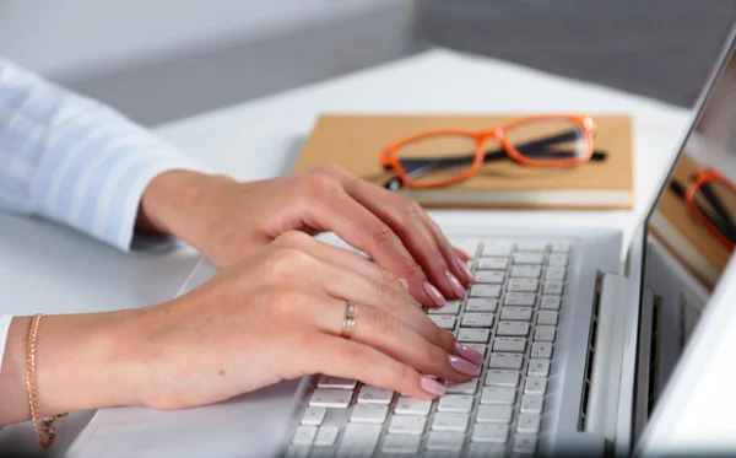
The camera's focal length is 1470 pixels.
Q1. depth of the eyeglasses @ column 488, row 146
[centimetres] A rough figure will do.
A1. 95 cm

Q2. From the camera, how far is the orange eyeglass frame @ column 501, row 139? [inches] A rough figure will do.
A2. 37 in

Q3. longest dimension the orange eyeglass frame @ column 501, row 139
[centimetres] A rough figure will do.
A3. 14 cm

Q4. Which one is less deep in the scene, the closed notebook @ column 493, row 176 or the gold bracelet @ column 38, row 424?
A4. the gold bracelet

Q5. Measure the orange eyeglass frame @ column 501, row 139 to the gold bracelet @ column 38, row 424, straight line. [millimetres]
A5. 366 mm

